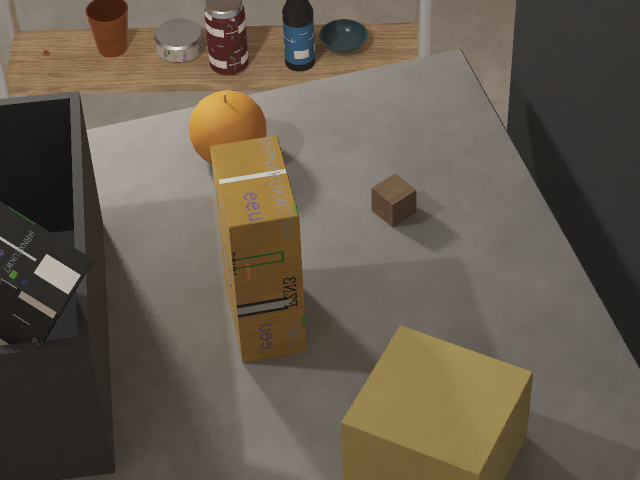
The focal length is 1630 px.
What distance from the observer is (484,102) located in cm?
169.7

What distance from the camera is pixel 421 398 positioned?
4.334ft

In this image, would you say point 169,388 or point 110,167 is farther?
point 110,167

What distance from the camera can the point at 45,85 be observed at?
276.0 cm

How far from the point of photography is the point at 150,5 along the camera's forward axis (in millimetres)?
3308

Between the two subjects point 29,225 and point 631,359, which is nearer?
point 29,225

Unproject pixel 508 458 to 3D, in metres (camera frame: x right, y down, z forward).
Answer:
(0.156, 0.181, 1.356)

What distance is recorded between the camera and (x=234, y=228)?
4.398 feet

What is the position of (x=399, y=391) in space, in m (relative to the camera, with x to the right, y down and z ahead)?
(0.065, 0.123, 1.327)

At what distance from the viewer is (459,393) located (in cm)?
132.3

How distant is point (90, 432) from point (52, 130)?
30.1cm

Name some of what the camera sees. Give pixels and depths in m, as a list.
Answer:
- block [393,200]: 1.558 m

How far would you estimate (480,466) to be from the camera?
1.273 m

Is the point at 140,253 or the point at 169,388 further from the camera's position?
the point at 140,253

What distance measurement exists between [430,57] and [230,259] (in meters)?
0.463

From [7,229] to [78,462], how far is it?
23.7 centimetres

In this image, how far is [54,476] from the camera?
1378mm

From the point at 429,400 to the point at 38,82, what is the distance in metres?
1.602
